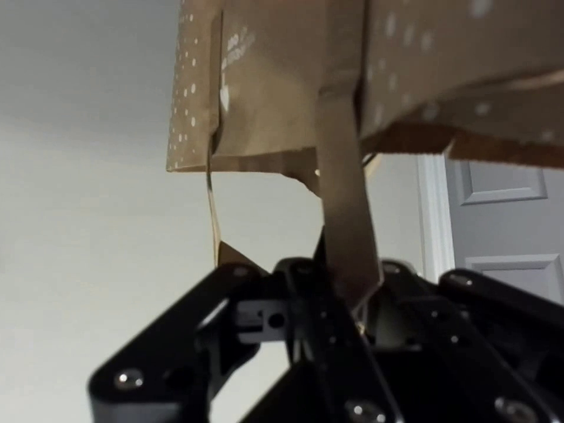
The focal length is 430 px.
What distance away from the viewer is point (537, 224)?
53.41 inches

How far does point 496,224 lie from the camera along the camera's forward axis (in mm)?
1430

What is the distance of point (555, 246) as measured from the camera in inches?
51.34

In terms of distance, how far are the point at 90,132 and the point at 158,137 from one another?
73 millimetres

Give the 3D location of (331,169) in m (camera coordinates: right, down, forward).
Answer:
(0.015, -0.013, 0.130)

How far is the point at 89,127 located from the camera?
452 mm

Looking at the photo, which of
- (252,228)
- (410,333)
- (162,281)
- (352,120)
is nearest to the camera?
(410,333)

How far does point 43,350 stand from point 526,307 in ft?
1.289

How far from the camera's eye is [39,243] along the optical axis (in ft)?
1.295

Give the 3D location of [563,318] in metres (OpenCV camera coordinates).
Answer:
(0.068, 0.026, 0.108)

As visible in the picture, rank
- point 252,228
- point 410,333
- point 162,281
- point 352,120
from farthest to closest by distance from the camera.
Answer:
point 252,228
point 162,281
point 352,120
point 410,333

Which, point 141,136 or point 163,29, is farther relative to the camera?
point 163,29

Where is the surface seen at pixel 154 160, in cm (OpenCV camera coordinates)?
(-14.3, -5.7, 47.6)

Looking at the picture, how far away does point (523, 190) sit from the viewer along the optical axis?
1415 mm

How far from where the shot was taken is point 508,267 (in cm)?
136.2

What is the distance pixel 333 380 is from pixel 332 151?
7.2cm

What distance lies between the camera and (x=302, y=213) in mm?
563

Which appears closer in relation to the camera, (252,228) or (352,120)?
(352,120)

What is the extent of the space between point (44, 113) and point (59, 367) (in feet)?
0.825

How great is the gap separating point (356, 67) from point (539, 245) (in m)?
1.424

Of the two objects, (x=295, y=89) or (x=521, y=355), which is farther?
(x=295, y=89)

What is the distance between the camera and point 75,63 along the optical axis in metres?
0.467

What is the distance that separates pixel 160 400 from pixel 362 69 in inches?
3.97
